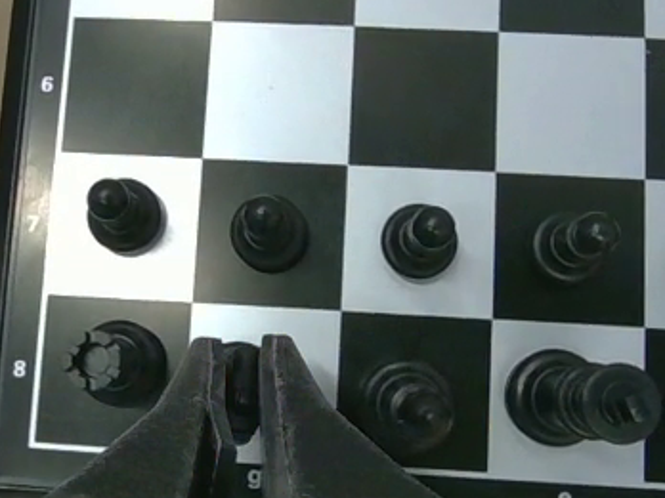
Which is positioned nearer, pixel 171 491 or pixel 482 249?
pixel 171 491

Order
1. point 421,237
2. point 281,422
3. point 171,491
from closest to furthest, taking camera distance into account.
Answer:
point 171,491
point 281,422
point 421,237

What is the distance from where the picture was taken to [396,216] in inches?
6.82

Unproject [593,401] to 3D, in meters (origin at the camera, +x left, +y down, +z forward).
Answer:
(-0.042, 0.025, 0.139)

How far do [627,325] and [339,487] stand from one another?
115 mm

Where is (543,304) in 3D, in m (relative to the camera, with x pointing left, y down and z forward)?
(-0.044, 0.012, 0.178)

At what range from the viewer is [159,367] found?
0.170m

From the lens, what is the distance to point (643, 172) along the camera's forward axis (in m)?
0.183

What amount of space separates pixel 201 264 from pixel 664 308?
9.7 centimetres

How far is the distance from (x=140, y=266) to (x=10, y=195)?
34 mm

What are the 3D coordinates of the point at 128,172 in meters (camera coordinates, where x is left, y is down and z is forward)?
(0.045, -0.017, 0.178)

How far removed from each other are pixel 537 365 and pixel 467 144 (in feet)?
0.161

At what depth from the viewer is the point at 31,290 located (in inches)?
6.83

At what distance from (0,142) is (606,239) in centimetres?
12.8

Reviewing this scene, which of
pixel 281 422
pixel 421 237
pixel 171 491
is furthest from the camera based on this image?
pixel 421 237

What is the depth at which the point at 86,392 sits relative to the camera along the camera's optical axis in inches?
6.60

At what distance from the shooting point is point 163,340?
0.173 metres

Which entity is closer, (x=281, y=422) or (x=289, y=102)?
(x=281, y=422)

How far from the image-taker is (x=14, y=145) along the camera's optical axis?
178mm

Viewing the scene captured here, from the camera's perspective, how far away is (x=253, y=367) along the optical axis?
0.168 m

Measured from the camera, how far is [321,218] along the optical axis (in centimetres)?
17.9

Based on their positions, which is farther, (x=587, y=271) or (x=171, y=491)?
(x=587, y=271)

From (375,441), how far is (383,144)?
6.3 centimetres
